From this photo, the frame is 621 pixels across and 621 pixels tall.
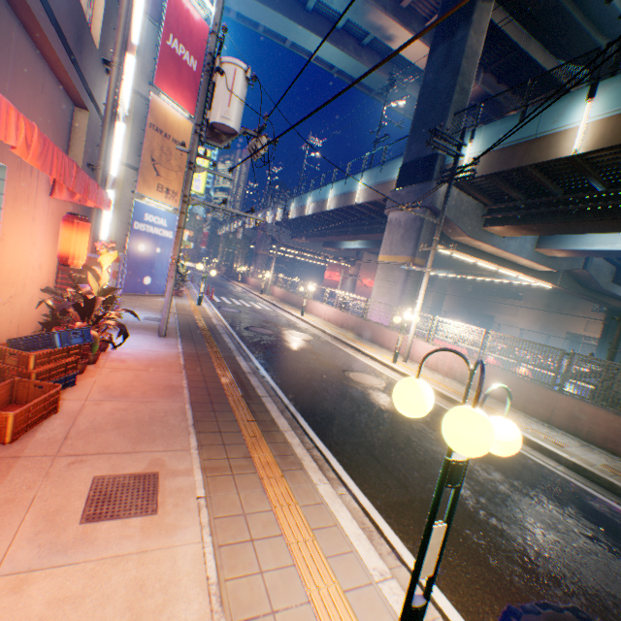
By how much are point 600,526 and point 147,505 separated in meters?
6.81

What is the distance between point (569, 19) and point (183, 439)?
3288cm

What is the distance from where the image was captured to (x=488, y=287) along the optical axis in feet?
195

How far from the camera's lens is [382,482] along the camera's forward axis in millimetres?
4914

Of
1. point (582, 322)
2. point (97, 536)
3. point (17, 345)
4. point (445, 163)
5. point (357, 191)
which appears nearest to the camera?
point (97, 536)

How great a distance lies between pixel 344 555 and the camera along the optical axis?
3180 millimetres

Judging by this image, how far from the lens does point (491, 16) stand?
2341 cm

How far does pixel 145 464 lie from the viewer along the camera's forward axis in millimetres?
3854

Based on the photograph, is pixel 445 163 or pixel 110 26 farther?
pixel 445 163

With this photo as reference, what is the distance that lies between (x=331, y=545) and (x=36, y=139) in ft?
15.4

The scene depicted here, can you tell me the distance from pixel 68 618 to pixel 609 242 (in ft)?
80.8

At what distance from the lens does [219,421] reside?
17.2ft

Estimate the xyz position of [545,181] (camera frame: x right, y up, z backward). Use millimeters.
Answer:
(10834, 5920, -14297)

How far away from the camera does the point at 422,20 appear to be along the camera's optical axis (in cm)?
2473

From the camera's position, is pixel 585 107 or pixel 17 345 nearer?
pixel 17 345

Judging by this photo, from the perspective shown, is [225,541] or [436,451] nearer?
[225,541]

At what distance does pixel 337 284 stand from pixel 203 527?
56.2 meters

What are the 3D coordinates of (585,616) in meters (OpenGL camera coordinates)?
(2.96, -3.29, -3.34)

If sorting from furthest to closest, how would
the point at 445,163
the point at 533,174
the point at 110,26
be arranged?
the point at 445,163 → the point at 533,174 → the point at 110,26

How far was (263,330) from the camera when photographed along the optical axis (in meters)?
14.9

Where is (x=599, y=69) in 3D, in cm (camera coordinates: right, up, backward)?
(1042, 871, -1121)

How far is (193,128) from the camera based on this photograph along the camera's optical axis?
16.0 metres

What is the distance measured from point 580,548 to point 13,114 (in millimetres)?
7940
